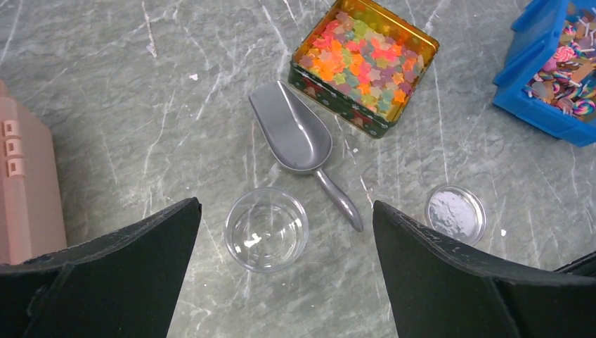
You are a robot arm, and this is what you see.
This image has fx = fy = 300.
Which is further off, the spot at pixel (516, 256) or the spot at pixel (413, 308)?
a. the spot at pixel (413, 308)
b. the spot at pixel (516, 256)
b
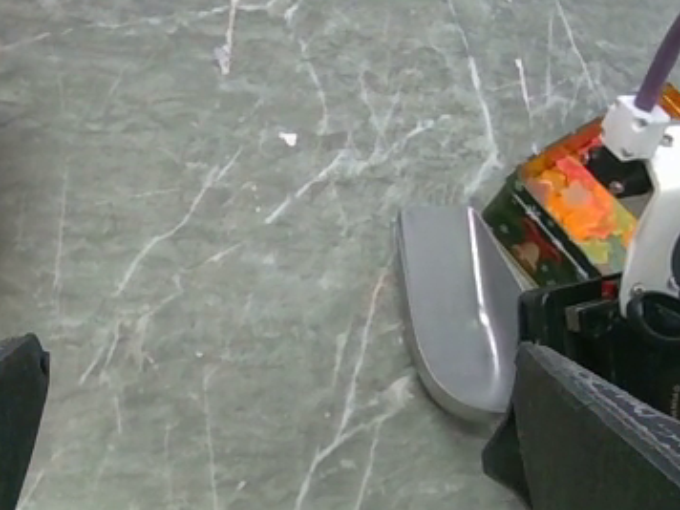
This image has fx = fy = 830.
Which is further off, the spot at pixel (149, 465) or the spot at pixel (325, 140)?
a. the spot at pixel (325, 140)
b. the spot at pixel (149, 465)
a
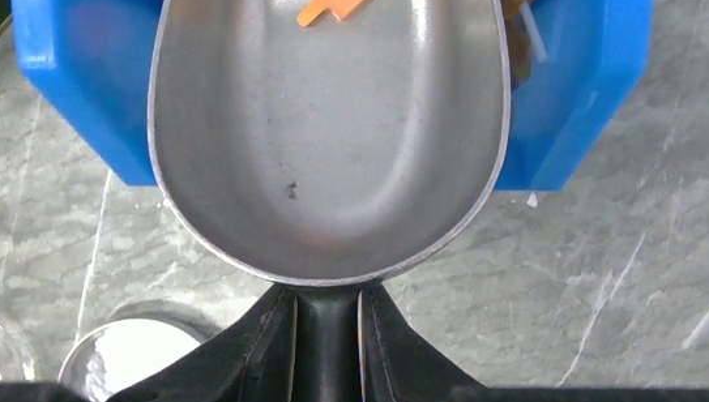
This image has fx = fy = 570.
Which is further off, the spot at pixel (566, 303) or the spot at pixel (179, 205)?
a. the spot at pixel (566, 303)
b. the spot at pixel (179, 205)
a
